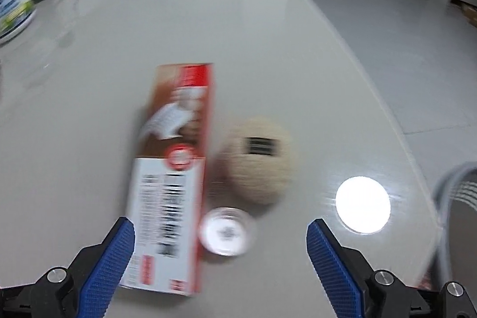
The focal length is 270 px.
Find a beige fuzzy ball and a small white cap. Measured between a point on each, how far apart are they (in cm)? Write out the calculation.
Beige fuzzy ball: at (259, 156), depth ≈ 21.3 cm
Small white cap: at (226, 228), depth ≈ 22.2 cm
Difference in the image plane ≈ 6.6 cm
Depth difference = 22.2 - 21.3 = 0.9 cm
Straight-line distance = √(difference in the image plane² + depth difference²) = √(6.6² + 0.9²) = 6.7 cm
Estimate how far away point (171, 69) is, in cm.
26.0
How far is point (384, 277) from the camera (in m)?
0.07
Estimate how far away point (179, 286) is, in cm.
16.8
